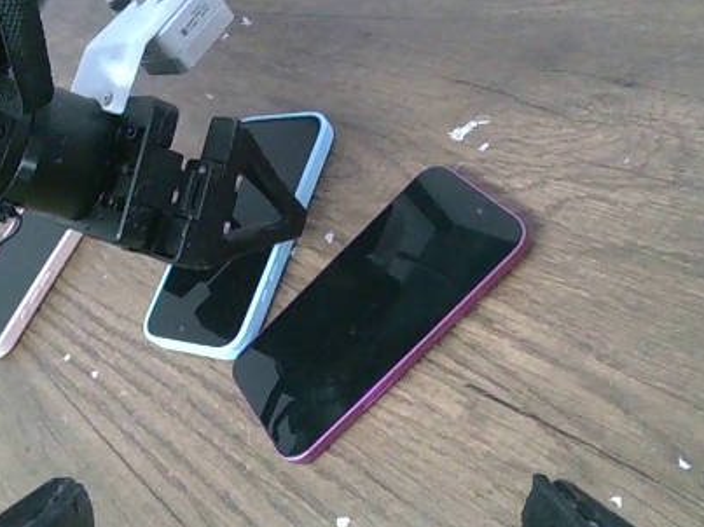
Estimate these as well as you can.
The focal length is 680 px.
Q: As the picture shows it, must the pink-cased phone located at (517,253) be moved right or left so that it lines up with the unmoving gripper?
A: Left.
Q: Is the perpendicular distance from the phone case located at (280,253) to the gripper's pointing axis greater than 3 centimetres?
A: Yes.
